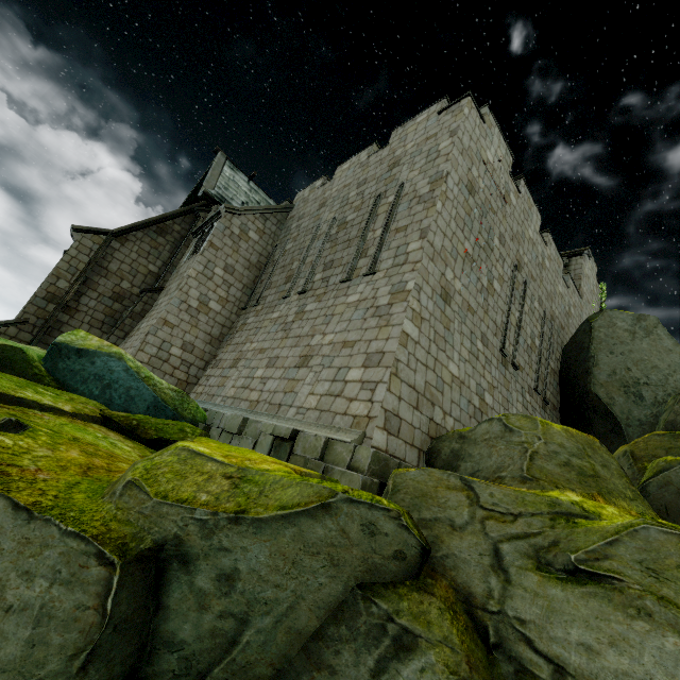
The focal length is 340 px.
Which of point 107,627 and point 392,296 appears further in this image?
point 392,296

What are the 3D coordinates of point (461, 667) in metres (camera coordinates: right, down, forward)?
(0.92, 2.47, 2.56)

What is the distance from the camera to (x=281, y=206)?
16.6m

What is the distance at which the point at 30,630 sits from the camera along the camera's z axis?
2.16 m

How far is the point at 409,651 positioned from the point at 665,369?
14500mm

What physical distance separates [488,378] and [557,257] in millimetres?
9753

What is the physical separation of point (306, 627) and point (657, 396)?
14.3 meters

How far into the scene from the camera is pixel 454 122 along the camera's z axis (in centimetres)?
1036

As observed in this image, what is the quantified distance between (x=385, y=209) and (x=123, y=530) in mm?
10242

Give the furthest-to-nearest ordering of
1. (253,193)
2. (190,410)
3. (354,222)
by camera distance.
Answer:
(253,193) → (354,222) → (190,410)

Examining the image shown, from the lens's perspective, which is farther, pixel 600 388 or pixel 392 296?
pixel 600 388

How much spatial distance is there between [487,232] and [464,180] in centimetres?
182

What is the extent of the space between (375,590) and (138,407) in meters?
7.36

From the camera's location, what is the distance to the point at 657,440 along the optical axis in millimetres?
5957

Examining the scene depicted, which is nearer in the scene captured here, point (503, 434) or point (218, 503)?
point (218, 503)

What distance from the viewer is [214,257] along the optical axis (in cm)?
1445

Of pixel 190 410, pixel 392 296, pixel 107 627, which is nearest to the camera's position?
pixel 107 627

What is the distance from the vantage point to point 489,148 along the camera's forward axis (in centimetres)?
1133

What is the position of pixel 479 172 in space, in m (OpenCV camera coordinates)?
(4.40, -5.26, 10.70)

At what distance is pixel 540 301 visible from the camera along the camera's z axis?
544 inches

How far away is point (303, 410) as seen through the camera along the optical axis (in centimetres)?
730

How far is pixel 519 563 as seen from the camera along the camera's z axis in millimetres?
3123

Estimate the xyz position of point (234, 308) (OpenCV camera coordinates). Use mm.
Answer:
(-4640, -1376, 14922)
